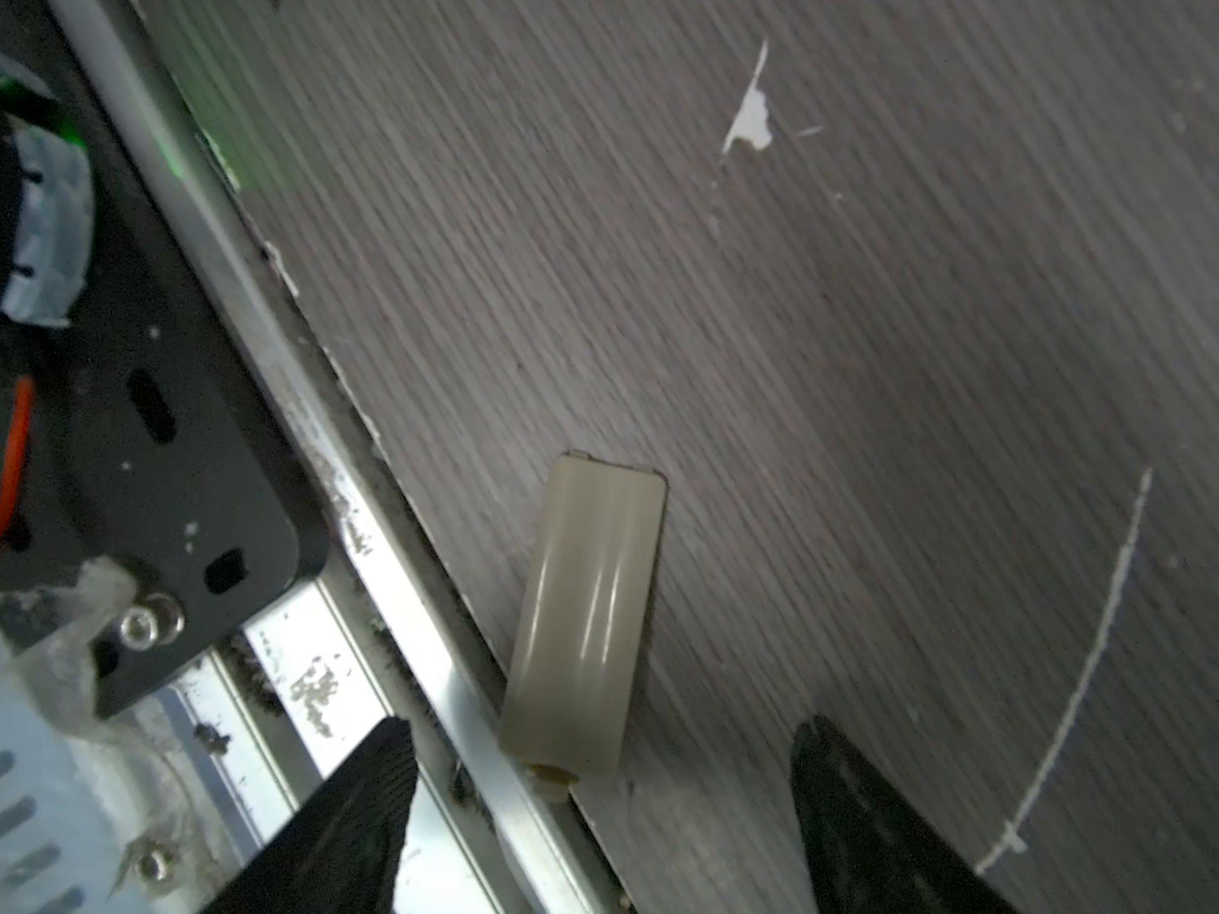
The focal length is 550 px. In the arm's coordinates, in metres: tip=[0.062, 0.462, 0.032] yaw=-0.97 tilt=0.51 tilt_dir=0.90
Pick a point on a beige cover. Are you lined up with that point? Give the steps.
Beige cover: pixel (587, 606)
Where the gripper would land: (611, 705)
Offset right in the picture ≈ -0.005 m
Offset up in the picture ≈ 0.018 m
Picture right, in the arm's axes = (cos(yaw), sin(yaw)) = (cos(-0.97), sin(-0.97)) = (0.565, -0.825)
Picture up, in the arm's axes = (-sin(yaw), cos(yaw)) = (0.825, 0.565)
Move = offset right · picture right + offset up · picture up = -0.005 · (0.565, -0.825) + 0.018 · (0.825, 0.565) = (0.012, 0.014) m
New position = tip + move = (0.062, 0.462) + (0.012, 0.014) = (0.074, 0.476) m
Length of the move = √(0.012² + 0.014²) = 0.018 m
Lined up (within 0.02 m)? 0.018 < 0.02, so yes
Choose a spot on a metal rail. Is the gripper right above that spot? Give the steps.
Metal rail: pixel (333, 530)
Where the gripper would land: (611, 705)
Offset right in the picture ≈ -0.061 m
Offset up in the picture ≈ 0.032 m
Picture right, in the arm's axes = (cos(yaw), sin(yaw)) = (cos(-0.97), sin(-0.97)) = (0.565, -0.825)
Picture up, in the arm's axes = (-sin(yaw), cos(yaw)) = (0.825, 0.565)
Move = offset right · picture right + offset up · picture up = -0.061 · (0.565, -0.825) + 0.032 · (0.825, 0.565) = (-0.008, 0.068) m
New position = tip + move = (0.062, 0.462) + (-0.008, 0.068) = (0.054, 0.530) m
Length of the move = √((-0.008)² + 0.068²) = 0.068 m
Lined up (within 0.02 m)? 0.068 ≥ 0.02, so no
